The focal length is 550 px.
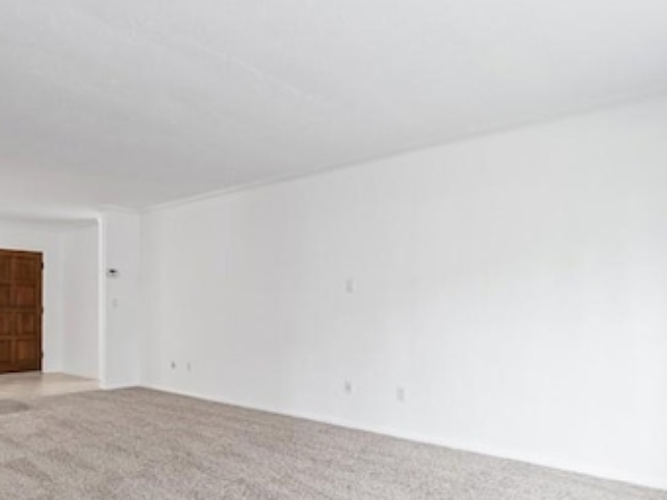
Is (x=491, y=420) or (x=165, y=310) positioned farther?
(x=165, y=310)

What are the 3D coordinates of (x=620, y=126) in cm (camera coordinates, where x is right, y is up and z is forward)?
(184, 78, 405)

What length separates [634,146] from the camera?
399 centimetres

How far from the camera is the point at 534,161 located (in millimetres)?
4391

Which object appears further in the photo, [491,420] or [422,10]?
[491,420]

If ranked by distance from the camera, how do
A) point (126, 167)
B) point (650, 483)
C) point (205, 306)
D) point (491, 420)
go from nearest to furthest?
1. point (650, 483)
2. point (491, 420)
3. point (126, 167)
4. point (205, 306)

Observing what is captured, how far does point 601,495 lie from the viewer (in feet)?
11.3

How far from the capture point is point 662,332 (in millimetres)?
3747

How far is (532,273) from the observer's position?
431 centimetres

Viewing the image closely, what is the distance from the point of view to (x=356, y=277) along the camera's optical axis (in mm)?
5290

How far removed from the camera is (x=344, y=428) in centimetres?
506

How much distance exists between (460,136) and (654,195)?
1.41 m

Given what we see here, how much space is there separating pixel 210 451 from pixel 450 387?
201cm

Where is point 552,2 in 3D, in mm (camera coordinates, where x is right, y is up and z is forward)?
(936, 1075, 2745)

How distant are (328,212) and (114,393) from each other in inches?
141

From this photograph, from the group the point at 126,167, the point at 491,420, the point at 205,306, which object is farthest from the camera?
the point at 205,306

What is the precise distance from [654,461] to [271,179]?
13.3ft

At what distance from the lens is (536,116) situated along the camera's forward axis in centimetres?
425

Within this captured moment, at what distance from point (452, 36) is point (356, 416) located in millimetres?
3398

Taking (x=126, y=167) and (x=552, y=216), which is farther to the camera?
(x=126, y=167)

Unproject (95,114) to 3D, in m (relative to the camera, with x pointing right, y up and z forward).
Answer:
(-1.68, 0.94, 3.77)

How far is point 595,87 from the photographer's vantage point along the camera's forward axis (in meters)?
3.76

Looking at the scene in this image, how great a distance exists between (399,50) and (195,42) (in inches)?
41.9
